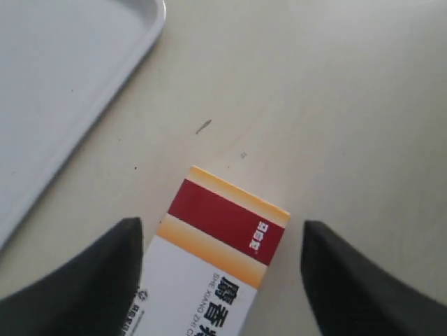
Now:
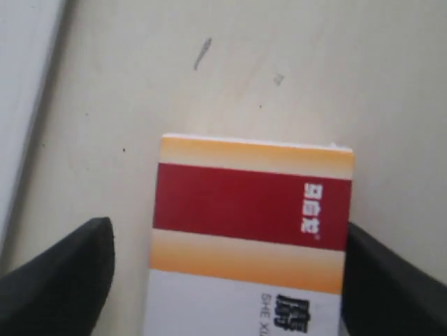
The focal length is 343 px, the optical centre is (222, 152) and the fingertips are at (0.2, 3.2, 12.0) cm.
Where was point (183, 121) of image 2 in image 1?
[181, 161]
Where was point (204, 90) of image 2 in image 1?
[197, 147]
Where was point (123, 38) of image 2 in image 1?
[158, 104]
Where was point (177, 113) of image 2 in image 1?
[177, 155]
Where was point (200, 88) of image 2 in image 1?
[195, 145]
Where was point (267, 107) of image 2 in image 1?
[233, 168]
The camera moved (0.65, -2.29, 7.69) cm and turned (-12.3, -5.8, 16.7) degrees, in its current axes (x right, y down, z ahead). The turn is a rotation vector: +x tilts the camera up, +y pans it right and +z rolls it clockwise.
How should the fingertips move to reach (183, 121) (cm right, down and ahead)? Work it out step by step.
Same point in image 1: (181, 161)
Lens distortion: small
Corrected for the turn = (181, 161) rotated by (12.3, 5.8, -16.7) degrees = (209, 94)
Parallax in y = 94 - 121 = -27 px
Pixels from centre = 94 - 152 = -58 px
Depth = (focal length · move down - pixels from centre · move ahead) / parallax = (343 · (-2.29) - (-58) · 7.69) / (-27) = (-785.47 - (-446.02)) / (-27) = -339.45 / (-27) = 12.6 cm
Right of the camera = (x - centre x) · depth / focal length = (183 - 222) · 12.6 / 343 = -1.4 cm
Down from the camera = (y - centre y) · depth / focal length = (121 - 152) · 12.6 / 343 = -1.1 cm
From the fingertips = (right, down, depth) - fingertips = (-1.4, -1.1, 12.6) - (0.2, 3.2, 12.0) = (-1.6, -4.3, 0.6) cm
Would the fingertips close on that exact spot? no
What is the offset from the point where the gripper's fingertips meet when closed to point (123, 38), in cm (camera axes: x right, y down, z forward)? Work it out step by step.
Same point in image 1: (158, 104)
Lens distortion: small
Corrected for the turn = (158, 104) rotated by (12.3, 5.8, -16.7) degrees = (168, 44)
Parallax in x = 168 - 123 = 45 px
Pixels from centre = 168 - 222 = -54 px
Depth = (focal length · move right - pixels from centre · move ahead) / parallax = (343 · 0.65 - (-54) · 7.69) / 45 = (222.95 - (-415.26)) / 45 = 638.21 / 45 = 14.2 cm
Right of the camera = (x - centre x) · depth / focal length = (123 - 222) · 14.2 / 343 = -4.1 cm
Down from the camera = (y - centre y) · depth / focal length = (38 - 152) · 14.2 / 343 = -4.7 cm
From the fingertips = (right, down, depth) - fingertips = (-4.1, -4.7, 14.2) - (0.2, 3.2, 12.0) = (-4.3, -7.9, 2.2) cm
Would the fingertips close on that exact spot? no
